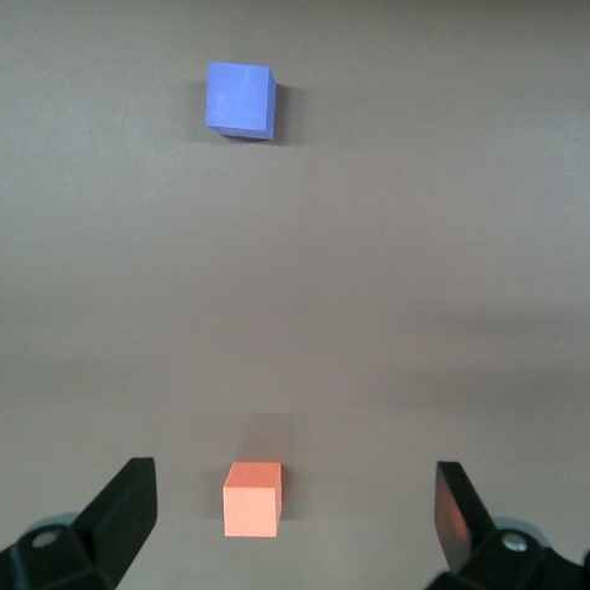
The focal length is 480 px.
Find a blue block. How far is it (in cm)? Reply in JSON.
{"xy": [242, 91], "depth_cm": 46.9}
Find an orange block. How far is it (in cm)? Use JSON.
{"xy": [252, 486], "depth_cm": 54.8}
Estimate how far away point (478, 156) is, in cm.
53.7
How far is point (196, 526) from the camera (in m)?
0.62
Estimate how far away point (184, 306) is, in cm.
56.5
